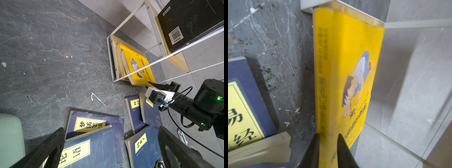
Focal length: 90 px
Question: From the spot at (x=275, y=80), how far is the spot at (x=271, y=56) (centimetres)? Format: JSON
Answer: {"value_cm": 2.8}

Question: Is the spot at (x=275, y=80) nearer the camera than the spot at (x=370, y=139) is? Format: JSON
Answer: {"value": true}

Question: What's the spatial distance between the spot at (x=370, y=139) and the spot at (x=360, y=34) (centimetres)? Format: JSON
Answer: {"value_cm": 52.4}

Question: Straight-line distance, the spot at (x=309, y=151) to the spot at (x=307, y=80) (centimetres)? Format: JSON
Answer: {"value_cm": 10.2}

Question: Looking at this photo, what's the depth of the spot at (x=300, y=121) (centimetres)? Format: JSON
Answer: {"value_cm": 16.2}

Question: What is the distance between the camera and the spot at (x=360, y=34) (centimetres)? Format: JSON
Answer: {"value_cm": 10.8}

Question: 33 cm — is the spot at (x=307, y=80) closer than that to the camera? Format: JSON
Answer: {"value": true}

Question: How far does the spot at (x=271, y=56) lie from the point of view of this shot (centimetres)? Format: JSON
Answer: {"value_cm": 9.9}

